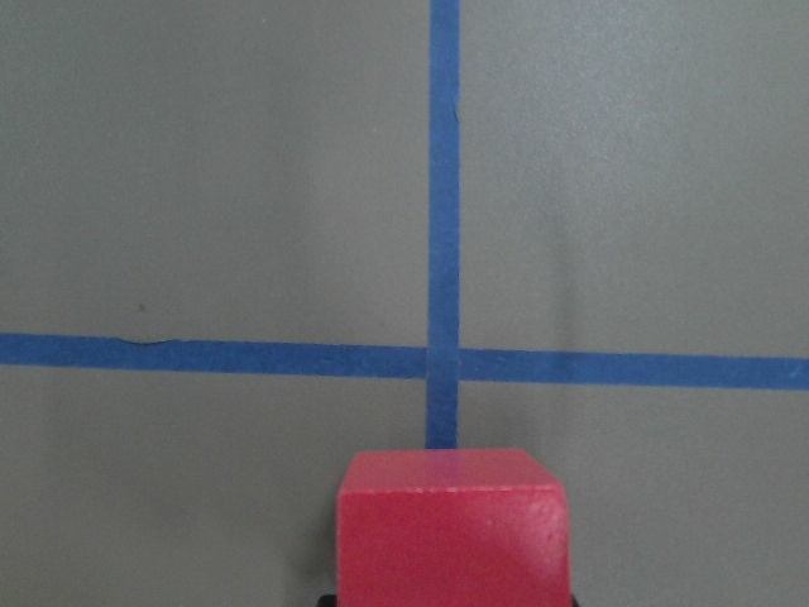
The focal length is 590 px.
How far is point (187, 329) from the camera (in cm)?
18.8
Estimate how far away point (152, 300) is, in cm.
19.0
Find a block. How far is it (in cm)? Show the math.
Position in the image: (462, 527)
Edge pixels: (338, 527), (568, 527)
Size in pixels = 568 − 338 = 230 px
Real size ≈ 5.0 cm
Depth = focal length × real size / size in pixels = 590 × 5.0 / 230 = 12.8 cm
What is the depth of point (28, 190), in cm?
19.5
